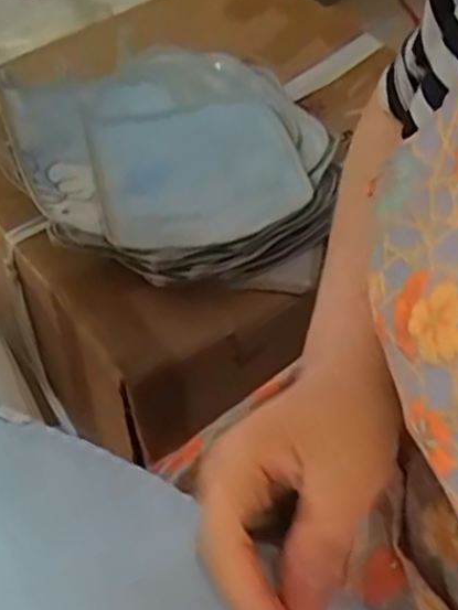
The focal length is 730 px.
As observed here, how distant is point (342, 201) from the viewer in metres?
0.422

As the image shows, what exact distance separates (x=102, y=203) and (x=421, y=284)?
20.61 inches

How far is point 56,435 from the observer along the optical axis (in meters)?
0.275

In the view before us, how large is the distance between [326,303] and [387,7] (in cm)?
160.1

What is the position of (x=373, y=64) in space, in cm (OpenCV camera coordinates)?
(17.1, -28.3, 89.7)

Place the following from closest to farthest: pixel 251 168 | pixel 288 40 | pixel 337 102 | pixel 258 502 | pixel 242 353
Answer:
pixel 258 502 < pixel 242 353 < pixel 251 168 < pixel 337 102 < pixel 288 40

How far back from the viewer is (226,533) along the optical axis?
246mm

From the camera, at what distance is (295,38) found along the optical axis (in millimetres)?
977

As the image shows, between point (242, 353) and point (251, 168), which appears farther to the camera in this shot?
point (251, 168)

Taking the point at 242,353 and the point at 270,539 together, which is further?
the point at 242,353

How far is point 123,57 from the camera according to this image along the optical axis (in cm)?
86.1

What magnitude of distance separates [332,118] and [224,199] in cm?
21.0

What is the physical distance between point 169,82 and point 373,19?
3.529 feet

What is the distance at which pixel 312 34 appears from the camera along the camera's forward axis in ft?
3.229

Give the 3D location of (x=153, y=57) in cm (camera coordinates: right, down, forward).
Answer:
(-8.7, -28.2, 86.5)

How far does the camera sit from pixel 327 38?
985 mm

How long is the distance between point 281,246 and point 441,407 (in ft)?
1.551

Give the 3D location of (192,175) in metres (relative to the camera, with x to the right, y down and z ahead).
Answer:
(-0.038, -0.133, 0.775)

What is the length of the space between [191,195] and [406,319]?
0.515 meters

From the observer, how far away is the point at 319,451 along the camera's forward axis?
0.269 metres

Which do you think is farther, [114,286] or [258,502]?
[114,286]

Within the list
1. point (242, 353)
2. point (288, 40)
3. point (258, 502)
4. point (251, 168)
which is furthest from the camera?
point (288, 40)

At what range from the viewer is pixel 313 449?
269 mm
